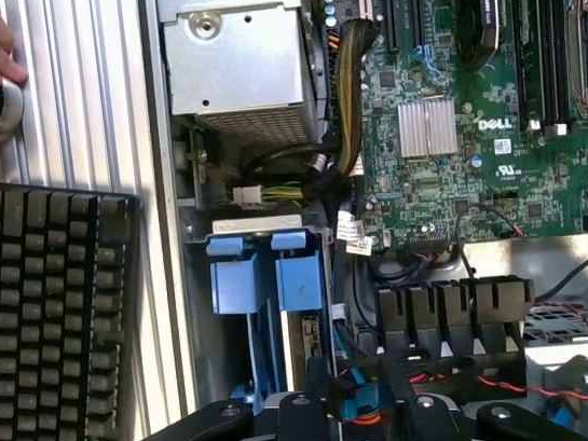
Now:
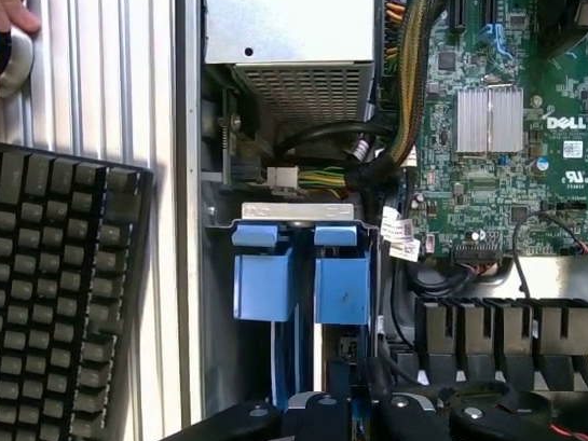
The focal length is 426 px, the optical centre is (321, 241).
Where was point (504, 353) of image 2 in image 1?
[448, 325]
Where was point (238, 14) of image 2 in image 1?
[195, 74]
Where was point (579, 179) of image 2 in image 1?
[511, 171]
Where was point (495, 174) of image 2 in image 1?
[438, 173]
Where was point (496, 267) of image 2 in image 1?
[448, 254]
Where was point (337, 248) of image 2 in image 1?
[292, 250]
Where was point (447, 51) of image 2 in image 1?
[386, 70]
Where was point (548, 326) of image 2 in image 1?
[482, 300]
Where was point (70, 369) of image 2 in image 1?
[81, 377]
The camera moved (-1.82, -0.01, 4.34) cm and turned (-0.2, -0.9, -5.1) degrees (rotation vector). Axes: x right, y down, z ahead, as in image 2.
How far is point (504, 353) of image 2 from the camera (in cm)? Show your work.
Match in image 1: (448, 325)
Lens distortion: small
Corrected for the turn = (448, 325) rotated by (0.2, 0.9, 5.1) degrees = (447, 335)
Shift in x = 447 - 504 = -57 px
Pixels from centre = 447 - 321 = 126 px
Depth = (focal length * move right - pixels from centre * move ahead) / shift = (426 * (-1.82) - 126 * 4.34) / (-57) = (-775.32 - 546.84) / (-57) = -1322.16 / (-57) = 23.2 cm
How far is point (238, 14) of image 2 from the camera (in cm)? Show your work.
Match in image 1: (195, 74)
Lens distortion: small
Corrected for the turn = (195, 74) rotated by (0.2, 0.9, 5.1) degrees = (217, 63)
Shift in y = 63 - 14 = 49 px
Pixels from centre = 63 - 241 = -178 px
Depth = (focal length * move down - pixels from centre * move ahead) / shift = (426 * (-0.01) - (-178) * 4.34) / 49 = (-4.26 - (-772.52)) / 49 = 768.26 / 49 = 15.7 cm
